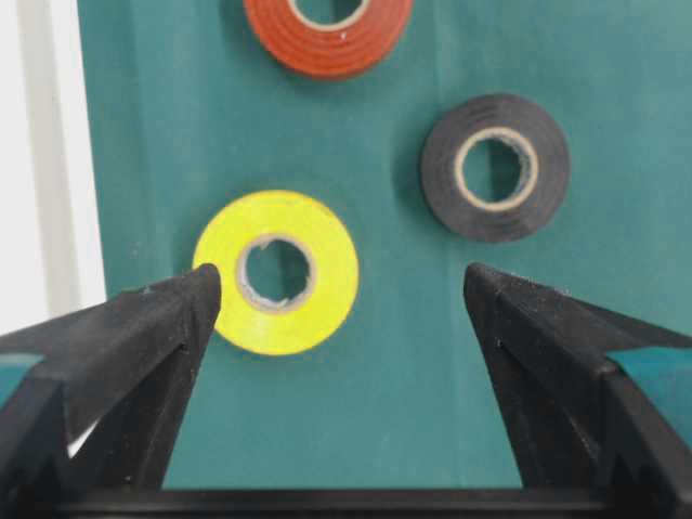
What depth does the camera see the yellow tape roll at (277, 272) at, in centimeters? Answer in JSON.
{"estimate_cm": 33.1}
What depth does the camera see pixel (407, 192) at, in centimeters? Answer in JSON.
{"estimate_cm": 33.0}
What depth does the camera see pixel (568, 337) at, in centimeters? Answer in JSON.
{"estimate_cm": 11.1}
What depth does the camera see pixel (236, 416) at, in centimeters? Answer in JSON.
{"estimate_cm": 33.7}
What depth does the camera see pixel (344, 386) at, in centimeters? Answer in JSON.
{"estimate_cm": 33.7}
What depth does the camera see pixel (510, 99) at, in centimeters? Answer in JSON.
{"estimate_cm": 31.0}
